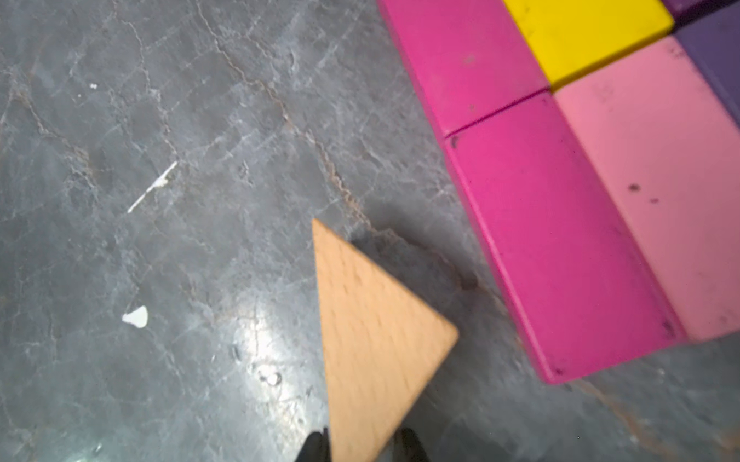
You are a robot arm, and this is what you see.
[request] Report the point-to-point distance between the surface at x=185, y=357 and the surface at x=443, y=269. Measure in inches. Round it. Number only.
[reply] 3
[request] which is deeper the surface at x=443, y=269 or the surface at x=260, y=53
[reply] surface at x=260, y=53
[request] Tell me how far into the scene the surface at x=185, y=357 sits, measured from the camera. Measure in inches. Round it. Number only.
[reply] 5
